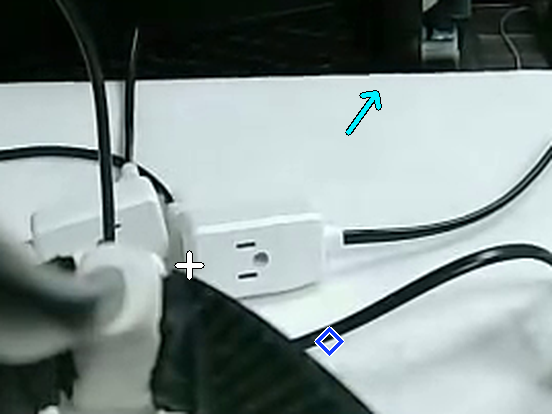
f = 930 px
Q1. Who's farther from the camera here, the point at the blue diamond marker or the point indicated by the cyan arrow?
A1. the point indicated by the cyan arrow

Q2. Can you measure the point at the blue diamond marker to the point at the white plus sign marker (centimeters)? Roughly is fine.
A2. 5 centimeters

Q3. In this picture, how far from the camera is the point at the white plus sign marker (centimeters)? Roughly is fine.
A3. 33 centimeters

